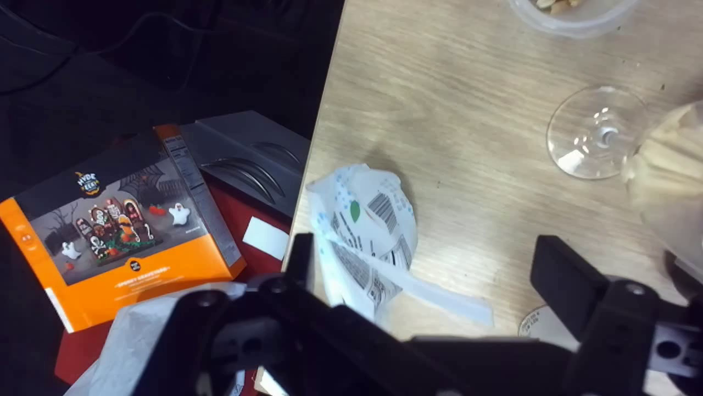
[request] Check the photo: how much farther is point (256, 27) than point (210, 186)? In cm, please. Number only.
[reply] 50.3
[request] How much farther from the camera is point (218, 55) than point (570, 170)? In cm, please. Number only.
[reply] 81.6
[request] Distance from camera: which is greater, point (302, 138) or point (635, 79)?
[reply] point (302, 138)
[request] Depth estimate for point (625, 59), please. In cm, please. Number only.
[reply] 31.7
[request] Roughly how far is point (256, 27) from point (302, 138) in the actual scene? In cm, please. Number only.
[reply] 33.7
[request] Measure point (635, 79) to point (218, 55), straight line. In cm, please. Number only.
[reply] 108.8
